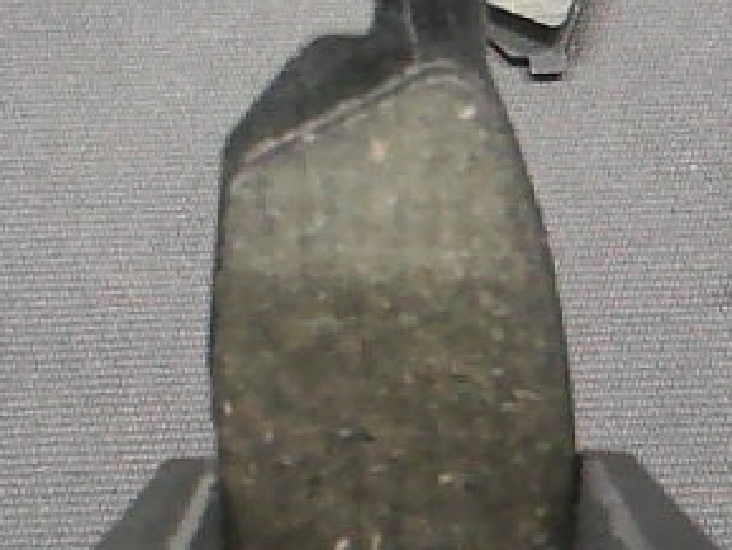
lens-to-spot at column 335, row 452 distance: 0.12 m
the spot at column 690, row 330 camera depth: 0.32 m
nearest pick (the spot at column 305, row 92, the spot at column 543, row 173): the spot at column 305, row 92
